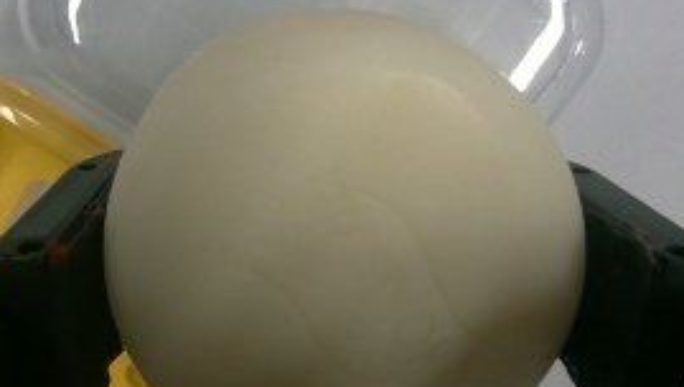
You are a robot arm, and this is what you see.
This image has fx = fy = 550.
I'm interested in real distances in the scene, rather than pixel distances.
pixel [466, 36]–pixel [41, 176] distance - 13cm
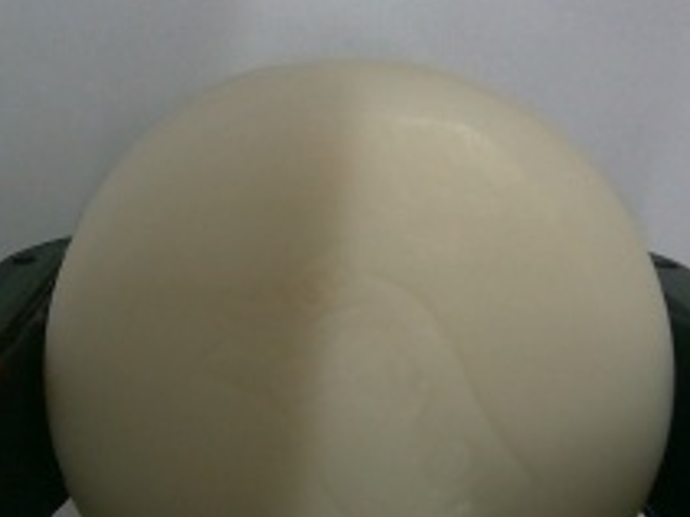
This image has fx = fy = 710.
pixel [103, 240]–pixel [678, 106] distance - 8cm
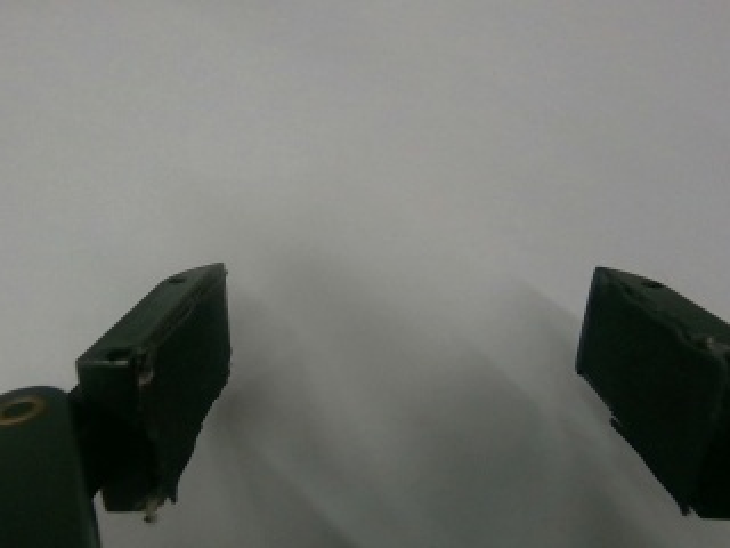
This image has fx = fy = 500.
pixel [103, 46]–pixel [119, 101] distance - 3cm
